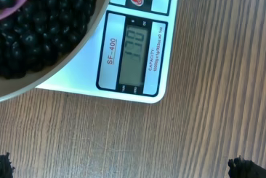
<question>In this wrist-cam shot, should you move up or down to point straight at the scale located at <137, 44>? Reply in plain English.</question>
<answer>In the wrist camera frame, the gripper points at the scale located at <137, 44> by going up.</answer>
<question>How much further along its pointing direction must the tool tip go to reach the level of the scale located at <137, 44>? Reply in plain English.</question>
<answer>The approach depth from the fingertips to the scale located at <137, 44> is about 129 mm.</answer>
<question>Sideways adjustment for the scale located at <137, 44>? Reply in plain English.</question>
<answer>The lateral move that lines the hand up with the scale located at <137, 44> is 9 mm to the right.</answer>
